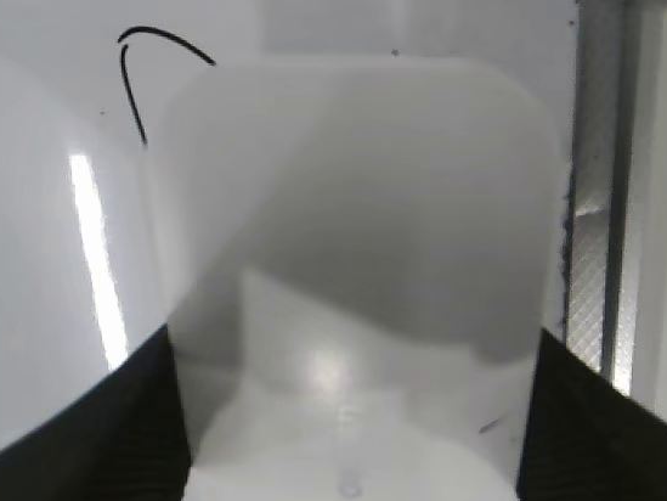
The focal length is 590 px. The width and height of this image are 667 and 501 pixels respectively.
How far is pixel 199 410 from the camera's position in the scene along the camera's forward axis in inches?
4.28

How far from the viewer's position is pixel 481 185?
0.088 metres

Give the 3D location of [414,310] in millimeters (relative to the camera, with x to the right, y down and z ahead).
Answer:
(13, 10, 96)

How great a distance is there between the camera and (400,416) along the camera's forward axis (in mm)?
105

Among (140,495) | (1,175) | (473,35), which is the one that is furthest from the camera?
(1,175)

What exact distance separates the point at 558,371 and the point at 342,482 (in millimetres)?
45

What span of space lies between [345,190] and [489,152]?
2.2 centimetres

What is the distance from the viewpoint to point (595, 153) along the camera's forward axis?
0.143 metres

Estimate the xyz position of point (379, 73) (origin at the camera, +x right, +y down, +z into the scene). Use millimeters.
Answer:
(7, -26, 85)

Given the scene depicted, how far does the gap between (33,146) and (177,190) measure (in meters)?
0.099

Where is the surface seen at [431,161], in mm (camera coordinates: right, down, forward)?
(15, -13, 87)

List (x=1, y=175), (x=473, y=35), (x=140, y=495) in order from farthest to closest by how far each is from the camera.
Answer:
(x=1, y=175) > (x=473, y=35) > (x=140, y=495)

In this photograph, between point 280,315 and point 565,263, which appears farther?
point 565,263

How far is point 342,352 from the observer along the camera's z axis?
0.100 meters

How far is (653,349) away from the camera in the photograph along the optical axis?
0.163 meters

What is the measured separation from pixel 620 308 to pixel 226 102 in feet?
0.394

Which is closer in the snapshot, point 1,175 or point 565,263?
point 565,263

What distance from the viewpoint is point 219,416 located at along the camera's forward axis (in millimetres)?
108

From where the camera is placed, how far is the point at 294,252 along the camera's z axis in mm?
94

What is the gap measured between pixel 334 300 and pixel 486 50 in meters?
0.079

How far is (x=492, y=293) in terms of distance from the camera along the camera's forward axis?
0.095 metres

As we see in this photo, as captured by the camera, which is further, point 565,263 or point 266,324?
point 565,263

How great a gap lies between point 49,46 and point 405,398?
0.428ft
